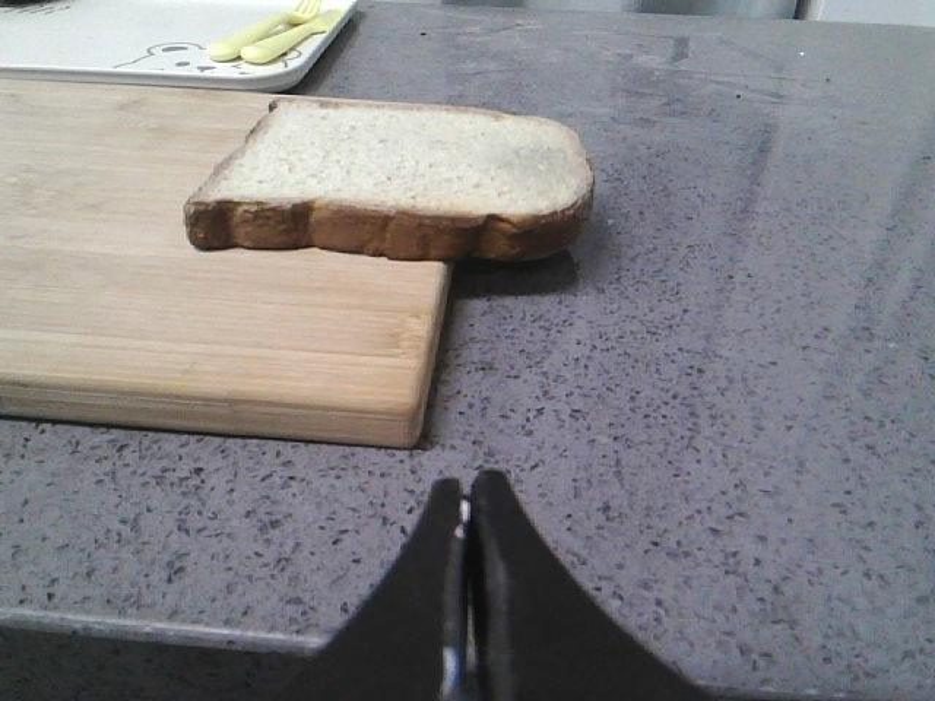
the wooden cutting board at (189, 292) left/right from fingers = 4in to the left.
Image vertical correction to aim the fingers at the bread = Up.
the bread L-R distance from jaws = 1in to the left.
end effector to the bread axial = 6in.
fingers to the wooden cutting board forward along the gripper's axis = 5in.
